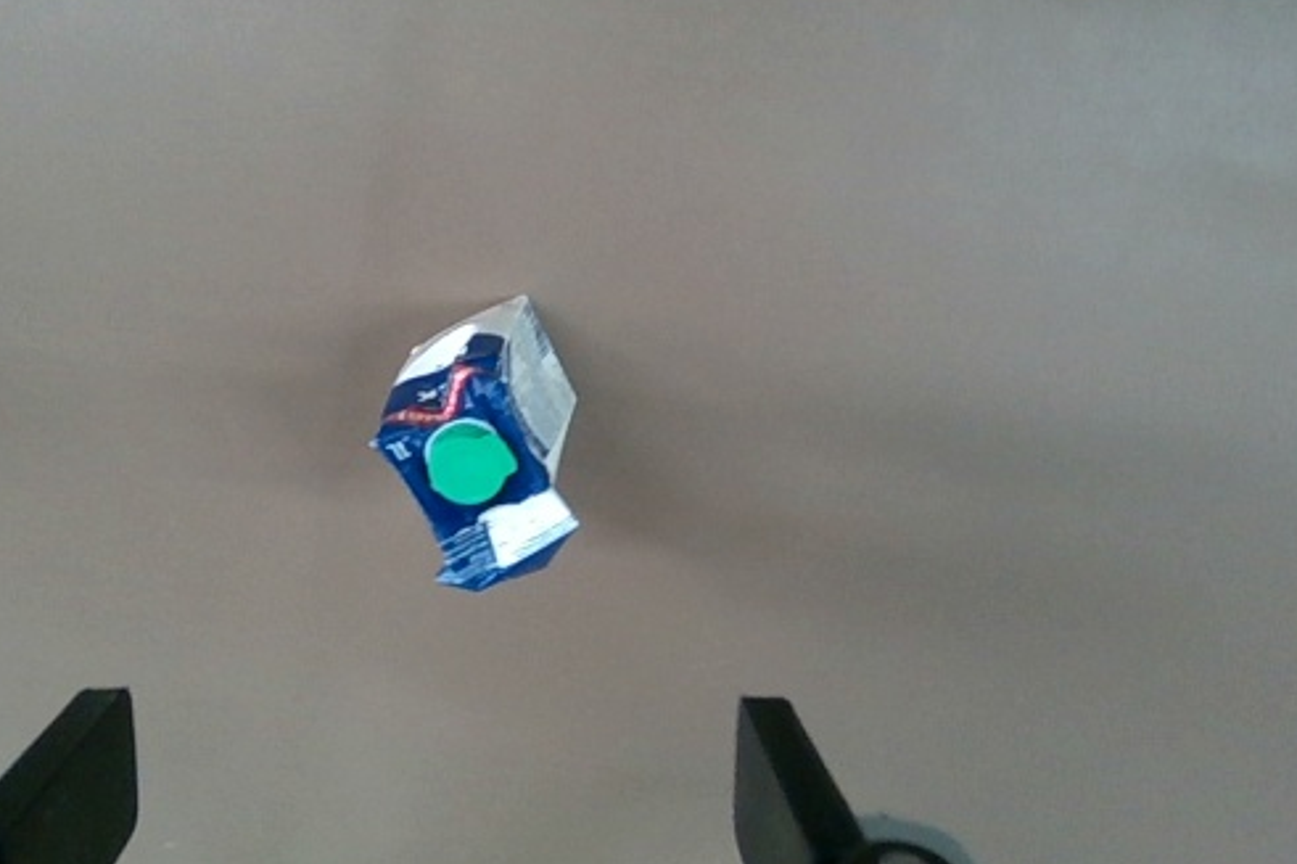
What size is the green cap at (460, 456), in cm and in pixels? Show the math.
Real span ≈ 3.4 cm
Endpoints: (435, 431), (496, 492)
Apparent span = √((496 − 435)² + (492 − 431)²) = 86 px
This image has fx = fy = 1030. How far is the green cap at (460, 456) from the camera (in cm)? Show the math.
Depth = focal length × real span ÷ apparent span = 1030 × 3.4 ÷ 86 = 40.7 cm
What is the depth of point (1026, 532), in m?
0.601
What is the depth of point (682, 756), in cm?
64.6
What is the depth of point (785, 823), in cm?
12.0
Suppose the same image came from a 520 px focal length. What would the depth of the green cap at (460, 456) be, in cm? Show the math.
Depth = focal length × real span ÷ apparent span = 520 × 3.4 ÷ 86 = 20.6 cm
